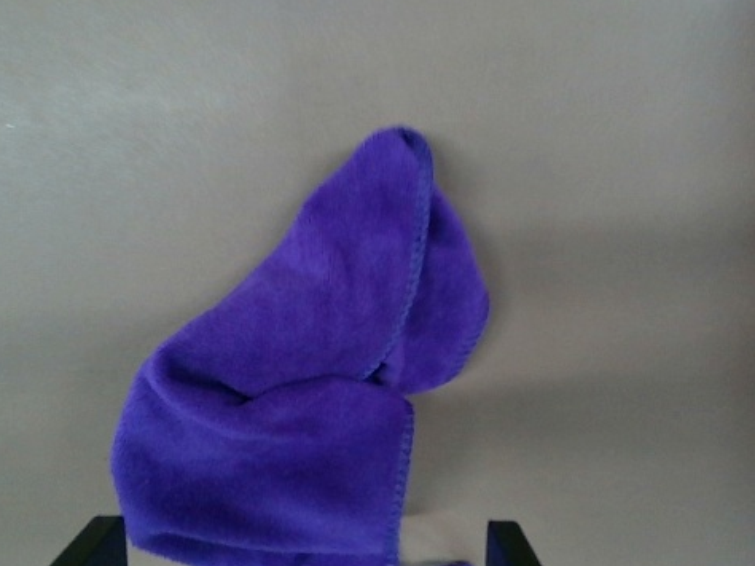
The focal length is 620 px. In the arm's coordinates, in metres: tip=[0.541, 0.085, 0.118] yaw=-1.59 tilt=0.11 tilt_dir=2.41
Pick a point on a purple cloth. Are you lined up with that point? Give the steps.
Purple cloth: pixel (262, 448)
Spot straight below the gripper: (338, 420)
Gap right in the picture ≈ -0.027 m
Gap up in the picture ≈ -0.006 m
Picture right, in the arm's axes = (cos(yaw), sin(yaw)) = (cos(-1.59), sin(-1.59)) = (-0.019, -1.000)
Picture up, in the arm's axes = (-sin(yaw), cos(yaw)) = (1.000, -0.019)
Move = gap right × picture right + gap up × picture up = -0.027 × (-0.019, -1.000) + (-0.006) × (1.000, -0.019) = (-0.005, 0.027) m
Goal = tip + move = (0.541, 0.085) + (-0.005, 0.027) = (0.536, 0.112) m
Length of the move = √((-0.005)² + 0.027²) = 0.027 m
Lined up (within 0.02 m)? 0.027 ≥ 0.02, so no
